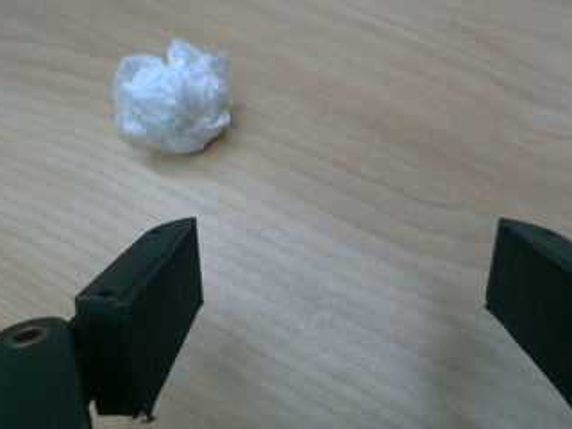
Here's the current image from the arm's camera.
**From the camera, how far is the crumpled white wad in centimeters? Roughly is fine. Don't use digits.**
thirteen centimetres

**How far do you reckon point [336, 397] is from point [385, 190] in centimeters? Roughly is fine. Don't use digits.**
seven centimetres

